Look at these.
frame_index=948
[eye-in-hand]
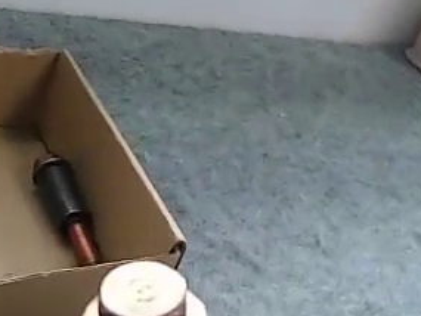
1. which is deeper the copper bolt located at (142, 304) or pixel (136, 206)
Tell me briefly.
I think pixel (136, 206).
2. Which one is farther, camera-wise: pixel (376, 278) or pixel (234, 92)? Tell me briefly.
That would be pixel (234, 92).
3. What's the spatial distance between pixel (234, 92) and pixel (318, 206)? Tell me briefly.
It comes to 118 mm.
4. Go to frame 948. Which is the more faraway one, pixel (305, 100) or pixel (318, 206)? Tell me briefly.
I'd go with pixel (305, 100).
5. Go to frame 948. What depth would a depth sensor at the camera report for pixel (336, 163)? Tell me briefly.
Its depth is about 470 mm.
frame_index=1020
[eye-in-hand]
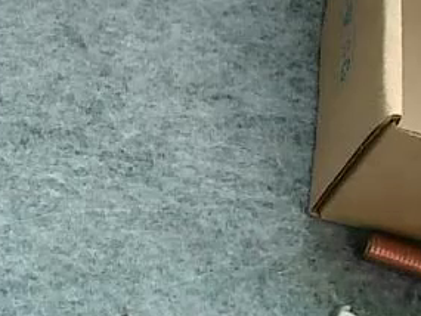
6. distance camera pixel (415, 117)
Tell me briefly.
Maybe 239 mm.
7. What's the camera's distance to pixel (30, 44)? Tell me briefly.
I'd say 223 mm.
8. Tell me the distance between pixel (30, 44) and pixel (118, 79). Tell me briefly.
~31 mm
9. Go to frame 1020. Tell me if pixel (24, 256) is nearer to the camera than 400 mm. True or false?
True
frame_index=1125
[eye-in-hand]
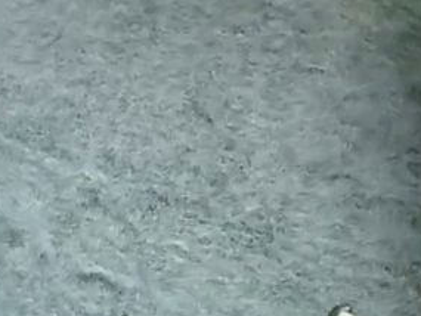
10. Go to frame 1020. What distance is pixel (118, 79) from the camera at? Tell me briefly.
Estimated at 223 mm.
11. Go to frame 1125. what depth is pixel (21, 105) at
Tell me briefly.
The camera is 231 mm from pixel (21, 105).
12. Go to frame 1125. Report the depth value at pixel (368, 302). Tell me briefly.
The camera is 206 mm from pixel (368, 302).
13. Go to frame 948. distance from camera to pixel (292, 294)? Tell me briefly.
Estimated at 352 mm.
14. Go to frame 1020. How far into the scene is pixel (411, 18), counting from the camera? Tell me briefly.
266 mm from the camera.
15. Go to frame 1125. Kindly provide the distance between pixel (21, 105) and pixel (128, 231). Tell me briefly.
Roughly 61 mm in a straight line.
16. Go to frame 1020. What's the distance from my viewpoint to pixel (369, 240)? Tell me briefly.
It's 203 mm away.
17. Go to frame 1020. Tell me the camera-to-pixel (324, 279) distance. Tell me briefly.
Pixel (324, 279) sits about 199 mm away.
